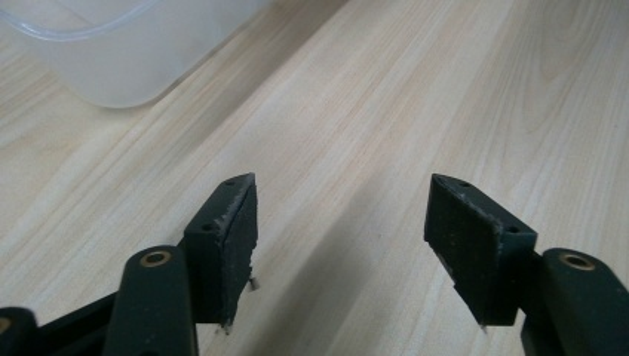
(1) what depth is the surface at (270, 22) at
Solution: Approx. 17.5 cm.
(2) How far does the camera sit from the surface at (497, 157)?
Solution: Approx. 15.9 cm.
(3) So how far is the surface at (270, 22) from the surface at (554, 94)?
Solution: Approx. 16.4 cm.
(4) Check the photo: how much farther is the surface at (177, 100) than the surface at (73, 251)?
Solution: Approx. 3.0 cm.
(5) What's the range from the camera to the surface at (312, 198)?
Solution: Approx. 13.9 cm.
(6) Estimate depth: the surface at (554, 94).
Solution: Approx. 18.0 cm.
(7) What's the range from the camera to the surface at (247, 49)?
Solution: Approx. 16.6 cm.
